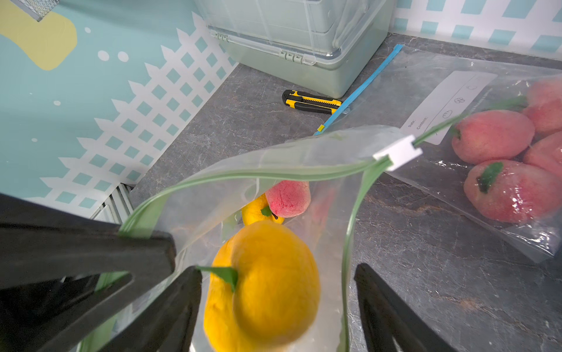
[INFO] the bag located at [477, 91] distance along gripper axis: 0.227 meters
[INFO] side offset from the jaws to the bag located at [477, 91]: right: 0.274 meters
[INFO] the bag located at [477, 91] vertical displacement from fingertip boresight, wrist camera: up: 0.058 meters
